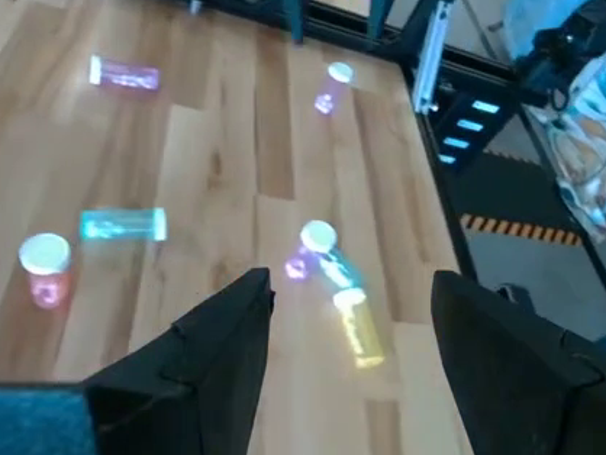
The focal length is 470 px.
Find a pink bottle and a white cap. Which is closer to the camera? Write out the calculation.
Pink bottle: at (109, 71), depth ≈ 47.1 cm
White cap: at (45, 248), depth ≈ 29.3 cm
Compare the depths: 29.3 < 47.1
Closer: white cap
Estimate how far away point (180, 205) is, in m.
0.42
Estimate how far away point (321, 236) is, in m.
0.38
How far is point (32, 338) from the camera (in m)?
0.32
